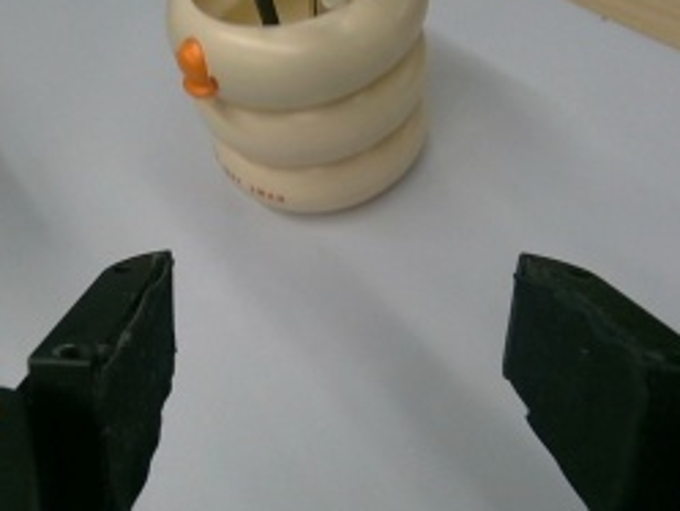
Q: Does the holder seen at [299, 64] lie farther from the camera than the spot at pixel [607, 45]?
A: no
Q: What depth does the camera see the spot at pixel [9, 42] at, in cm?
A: Close to 39.2 cm.
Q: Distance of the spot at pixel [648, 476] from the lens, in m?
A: It's roughly 0.074 m from the lens.
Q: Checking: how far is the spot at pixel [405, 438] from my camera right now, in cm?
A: Looks like 22.1 cm.
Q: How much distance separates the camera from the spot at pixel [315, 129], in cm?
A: Its depth is about 22.7 cm.
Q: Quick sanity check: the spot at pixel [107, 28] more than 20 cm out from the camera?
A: yes
